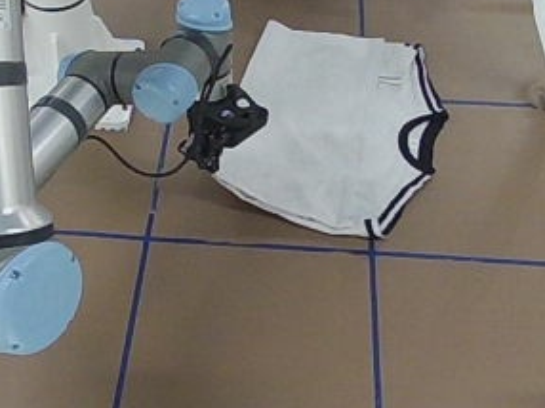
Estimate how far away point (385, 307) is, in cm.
117.6
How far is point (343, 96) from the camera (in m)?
1.47
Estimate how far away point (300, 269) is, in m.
1.22
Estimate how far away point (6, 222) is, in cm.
66.9
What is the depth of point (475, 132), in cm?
141.1
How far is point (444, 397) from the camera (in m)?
1.08
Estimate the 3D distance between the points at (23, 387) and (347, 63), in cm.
94.2
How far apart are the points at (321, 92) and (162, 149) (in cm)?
35.5
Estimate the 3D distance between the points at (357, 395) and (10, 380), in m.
0.54
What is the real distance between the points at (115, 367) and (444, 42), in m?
1.03
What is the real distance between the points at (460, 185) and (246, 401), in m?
0.60
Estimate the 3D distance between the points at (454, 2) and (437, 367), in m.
0.96
